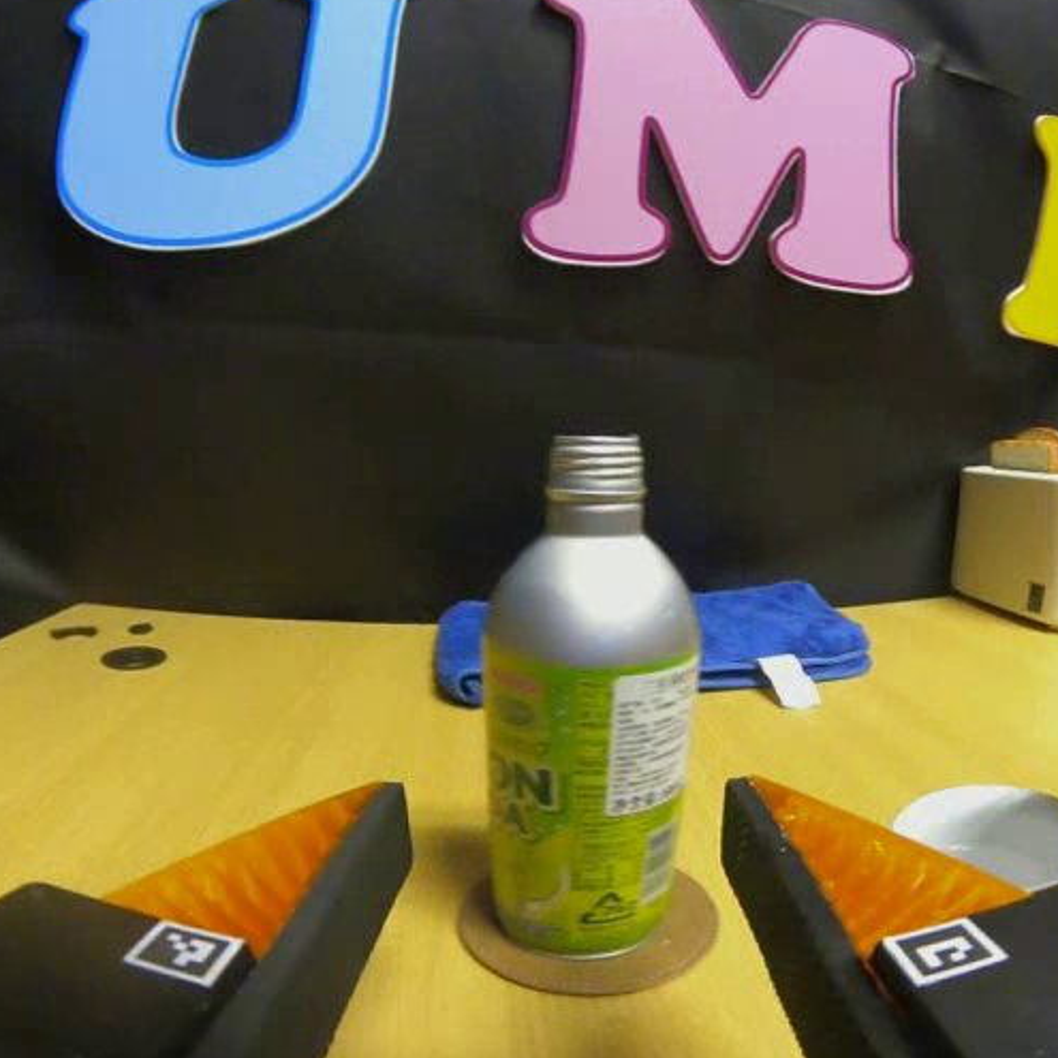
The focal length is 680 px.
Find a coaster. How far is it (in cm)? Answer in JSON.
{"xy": [590, 975], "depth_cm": 17.9}
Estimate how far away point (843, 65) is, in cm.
47.9
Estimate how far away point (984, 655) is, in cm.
48.3
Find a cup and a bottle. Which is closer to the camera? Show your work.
Cup: at (997, 832), depth ≈ 21.2 cm
Bottle: at (593, 723), depth ≈ 17.3 cm
Compare the depths: 17.3 < 21.2
Answer: bottle
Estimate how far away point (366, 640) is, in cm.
52.2
